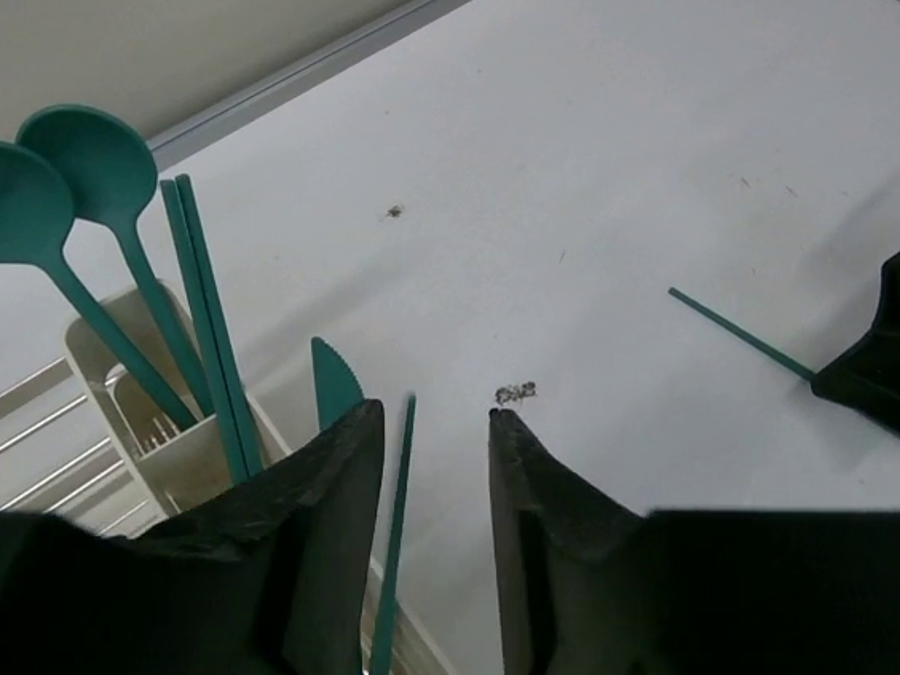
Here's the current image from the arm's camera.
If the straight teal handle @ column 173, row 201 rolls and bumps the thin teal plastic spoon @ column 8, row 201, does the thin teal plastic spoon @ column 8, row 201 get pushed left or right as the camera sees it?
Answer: left
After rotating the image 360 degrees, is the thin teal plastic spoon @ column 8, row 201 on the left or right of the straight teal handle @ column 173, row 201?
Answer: left
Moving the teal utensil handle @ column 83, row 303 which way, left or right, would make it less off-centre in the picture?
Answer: right
